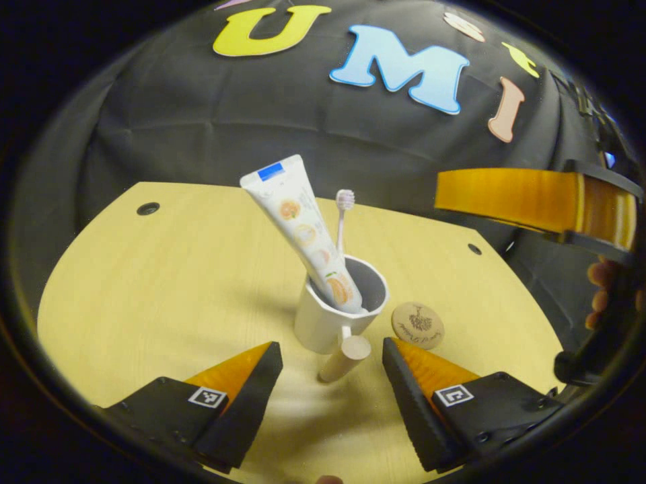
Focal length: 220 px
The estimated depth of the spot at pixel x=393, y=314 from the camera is 0.267 meters.
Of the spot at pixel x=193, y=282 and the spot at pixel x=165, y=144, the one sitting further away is the spot at pixel x=165, y=144.
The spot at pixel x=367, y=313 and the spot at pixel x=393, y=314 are 0.138 meters apart.
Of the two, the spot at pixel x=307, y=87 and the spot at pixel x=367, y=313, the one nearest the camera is the spot at pixel x=367, y=313.
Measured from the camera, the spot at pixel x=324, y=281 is 0.153 meters away.
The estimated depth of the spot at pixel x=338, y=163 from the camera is 0.510 meters.
